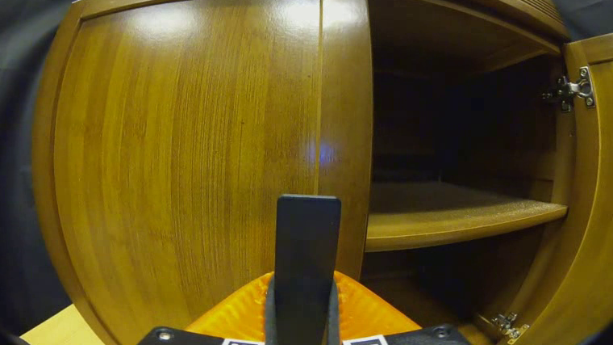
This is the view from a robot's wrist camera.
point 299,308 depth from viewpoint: 12.0 cm
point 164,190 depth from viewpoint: 14.9 cm
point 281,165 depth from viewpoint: 15.2 cm
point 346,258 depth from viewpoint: 15.8 cm
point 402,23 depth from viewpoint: 21.2 cm
